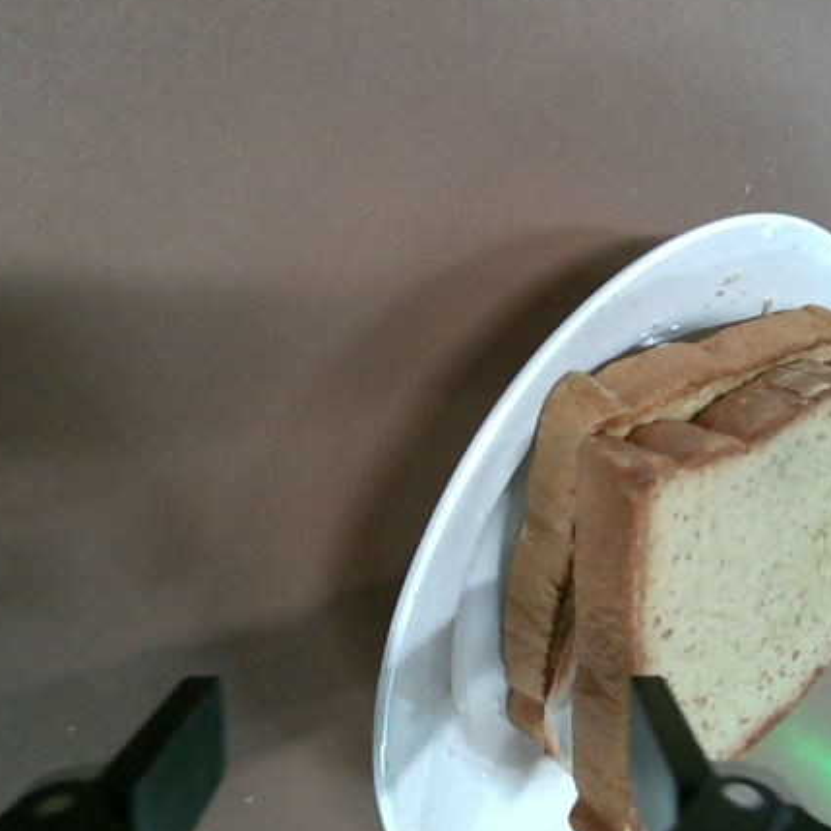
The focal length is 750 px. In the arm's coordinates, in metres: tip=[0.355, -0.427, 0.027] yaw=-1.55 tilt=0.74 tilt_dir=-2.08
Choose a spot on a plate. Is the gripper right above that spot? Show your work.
Plate: at (473, 797)
Spot straight below the gripper: (411, 682)
Gap right in the picture ≈ 0.023 m
Gap up in the picture ≈ -0.064 m
Picture right, in the arm's axes = (cos(yaw), sin(yaw)) = (cos(-1.55), sin(-1.55)) = (0.021, -1.000)
Picture up, in the arm's axes = (-sin(yaw), cos(yaw)) = (1.000, 0.021)
Move = gap right * picture right + gap up * picture up = 0.023 * (0.021, -1.000) + (-0.064) * (1.000, 0.021) = (-0.064, -0.024) m
Goal = tip + move = (0.355, -0.427) + (-0.064, -0.024) = (0.291, -0.451) m
Length of the move = sqrt((-0.064)^2 + (-0.024)^2) = 0.068 m
Lined up (within 0.02 m)? 0.068 >= 0.02, so no
